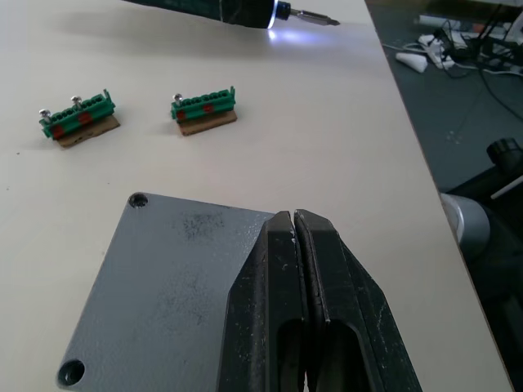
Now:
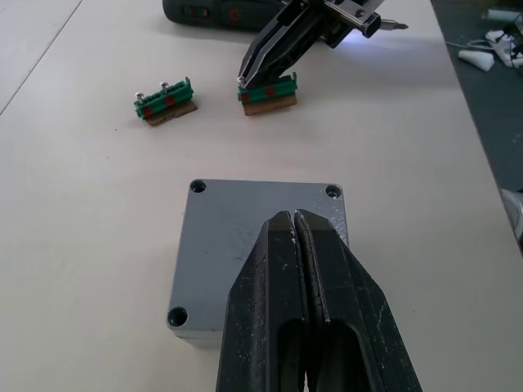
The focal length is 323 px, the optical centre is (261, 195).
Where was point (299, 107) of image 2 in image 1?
[239, 122]
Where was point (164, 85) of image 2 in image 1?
[76, 99]
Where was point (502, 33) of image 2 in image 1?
[432, 37]
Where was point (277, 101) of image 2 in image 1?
[213, 115]
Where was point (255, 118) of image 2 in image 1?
[192, 136]
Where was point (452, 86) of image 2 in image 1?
[395, 94]
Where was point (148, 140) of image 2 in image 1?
[59, 166]
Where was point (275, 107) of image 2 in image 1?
[211, 122]
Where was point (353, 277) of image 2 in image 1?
on the gripper
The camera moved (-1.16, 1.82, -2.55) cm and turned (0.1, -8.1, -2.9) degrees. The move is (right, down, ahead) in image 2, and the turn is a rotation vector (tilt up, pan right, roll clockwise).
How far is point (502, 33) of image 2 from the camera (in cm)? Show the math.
Same point in image 1: (432, 37)
Lens distortion: small
Corrected for the turn = (432, 37) rotated by (-0.1, 8.1, 2.9) degrees = (504, 34)
Parallax in x = 504 - 502 = 2 px, too small to triangulate
Estimated depth: about 142.6 cm
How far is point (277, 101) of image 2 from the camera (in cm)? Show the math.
Same point in image 1: (213, 115)
Lens distortion: small
Corrected for the turn = (213, 115) rotated by (-0.1, 8.1, 2.9) degrees = (263, 115)
Parallax in x = 263 - 277 = -14 px
Pixels from centre = 263 - 261 = 2 px
Depth = (focal length * move right - pixels from centre * move ahead) / parallax = (323 * (-1.16) - 2 * (-2.55)) / (-14) = (-374.68 - (-5.1)) / (-14) = -369.58 / (-14) = 26.4 cm
